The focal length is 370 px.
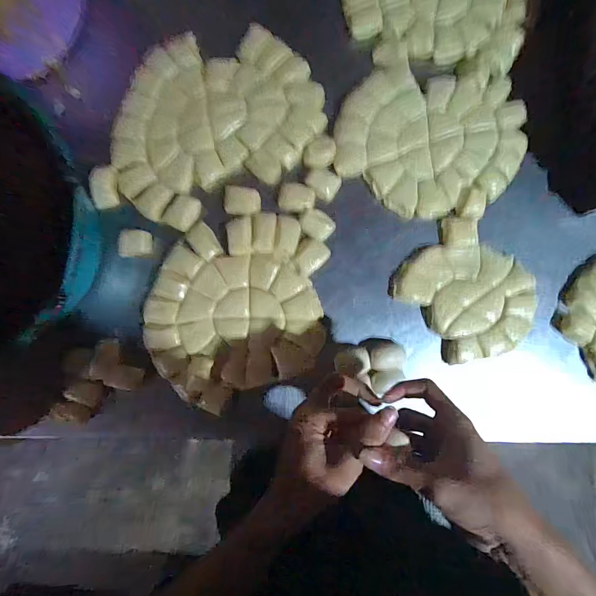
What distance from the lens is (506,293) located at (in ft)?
1.50

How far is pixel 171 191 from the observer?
446mm

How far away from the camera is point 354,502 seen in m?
0.35

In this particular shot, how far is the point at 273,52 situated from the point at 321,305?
31.9 cm

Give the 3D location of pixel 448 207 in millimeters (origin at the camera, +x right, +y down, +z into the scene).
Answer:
(189, -113, 461)

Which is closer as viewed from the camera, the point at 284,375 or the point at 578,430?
the point at 284,375

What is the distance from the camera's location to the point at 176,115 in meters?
0.44

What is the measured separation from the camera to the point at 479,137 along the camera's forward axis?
0.46 metres

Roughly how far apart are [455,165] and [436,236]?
91 mm

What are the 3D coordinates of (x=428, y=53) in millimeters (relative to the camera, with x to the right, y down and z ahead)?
(165, -308, 463)

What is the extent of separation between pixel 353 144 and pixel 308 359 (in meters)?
0.27

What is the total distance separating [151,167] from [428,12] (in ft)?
1.30

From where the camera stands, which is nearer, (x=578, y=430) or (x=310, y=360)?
(x=310, y=360)

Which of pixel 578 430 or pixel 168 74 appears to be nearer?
pixel 168 74

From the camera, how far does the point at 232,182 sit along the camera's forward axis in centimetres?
45.2

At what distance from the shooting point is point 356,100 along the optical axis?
460 mm

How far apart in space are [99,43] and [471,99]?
0.47 metres

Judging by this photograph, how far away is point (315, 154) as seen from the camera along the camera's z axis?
0.46m

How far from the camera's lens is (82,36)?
0.45 meters

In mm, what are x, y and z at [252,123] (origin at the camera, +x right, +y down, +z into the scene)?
(-56, -215, 451)

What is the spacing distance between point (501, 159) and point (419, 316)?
219 millimetres
